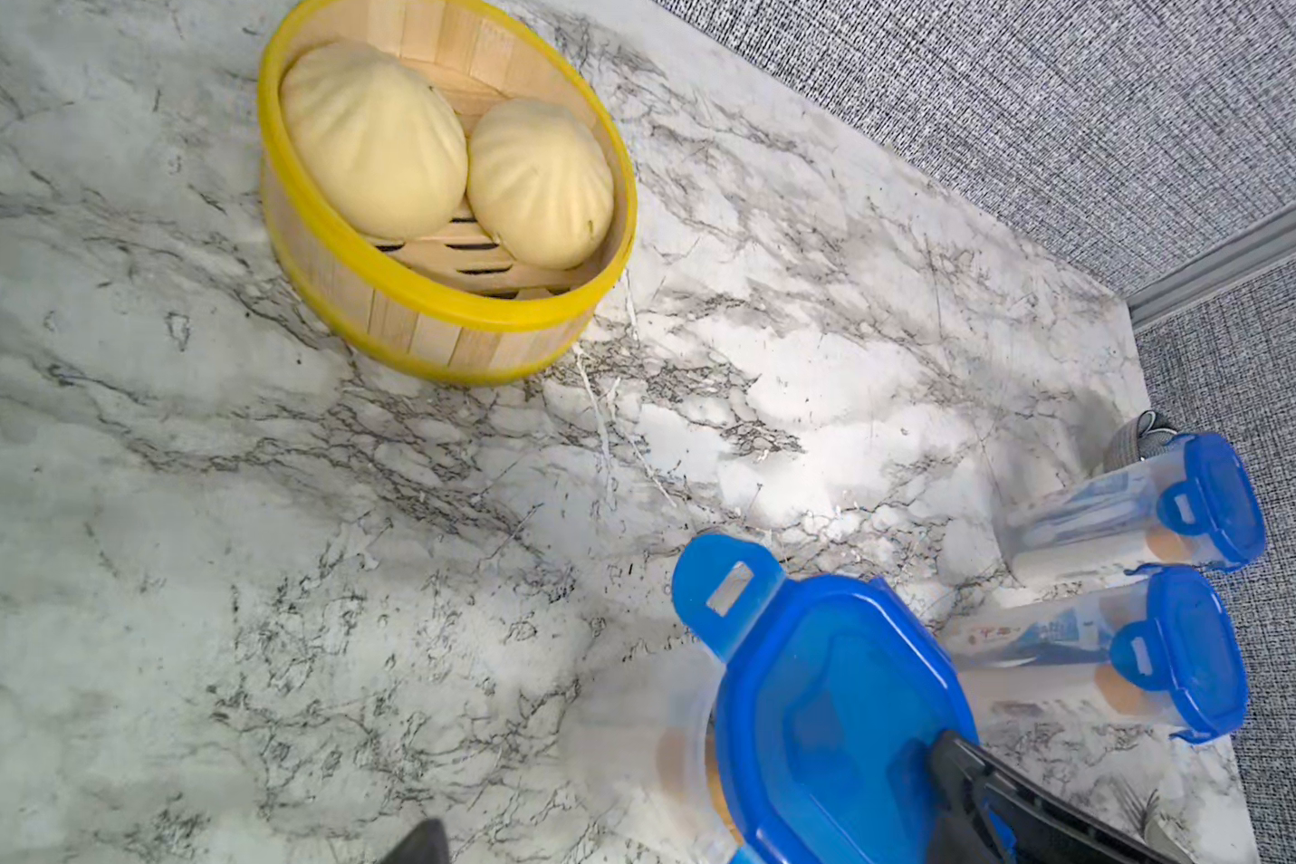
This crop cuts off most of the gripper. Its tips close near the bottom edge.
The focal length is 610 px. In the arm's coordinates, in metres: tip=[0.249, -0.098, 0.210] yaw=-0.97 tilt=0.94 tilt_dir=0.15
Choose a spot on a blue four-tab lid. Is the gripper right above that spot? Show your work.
Blue four-tab lid: pixel (840, 697)
Going straight down, the gripper lands at: (435, 775)
Error right in the picture ≈ 0.066 m
Error up in the picture ≈ 0.024 m
Picture right, in the arm's axes = (cos(yaw), sin(yaw)) = (cos(-0.97), sin(-0.97)) = (0.565, -0.825)
Picture up, in the arm's axes = (-sin(yaw), cos(yaw)) = (0.825, 0.565)
Move = error right × picture right + error up × picture up = 0.066 × (0.565, -0.825) + 0.024 × (0.825, 0.565) = (0.057, -0.041) m
Goal = tip + move = (0.249, -0.098) + (0.057, -0.041) = (0.306, -0.139) m
Distance to move = √(0.057² + (-0.041)²) = 0.070 m
Lined up (within 0.02 m)? 0.070 ≥ 0.02, so no
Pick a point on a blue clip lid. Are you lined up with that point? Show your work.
Blue clip lid: pixel (1208, 504)
Going straight down, the gripper lands at: (435, 775)
Error right in the picture ≈ 0.413 m
Error up in the picture ≈ 0.141 m
Picture right, in the arm's axes = (cos(yaw), sin(yaw)) = (cos(-0.97), sin(-0.97)) = (0.565, -0.825)
Picture up, in the arm's axes = (-sin(yaw), cos(yaw)) = (0.825, 0.565)
Move = error right × picture right + error up × picture up = 0.413 × (0.565, -0.825) + 0.141 × (0.825, 0.565) = (0.350, -0.261) m
Goal = tip + move = (0.249, -0.098) + (0.350, -0.261) = (0.599, -0.359) m
Distance to move = √(0.350² + (-0.261)²) = 0.437 m
Lined up (within 0.02 m)? 0.437 ≥ 0.02, so no
